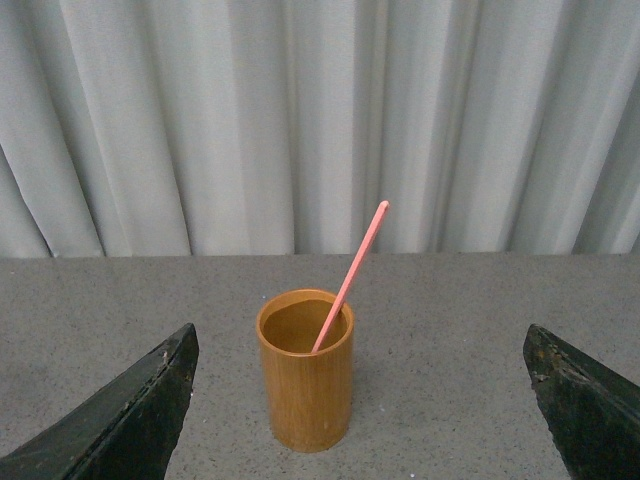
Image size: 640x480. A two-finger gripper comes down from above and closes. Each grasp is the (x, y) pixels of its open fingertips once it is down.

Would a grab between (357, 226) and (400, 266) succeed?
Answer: No

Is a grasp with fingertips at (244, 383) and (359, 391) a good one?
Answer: No

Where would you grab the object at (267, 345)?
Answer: [[253, 331], [358, 335]]

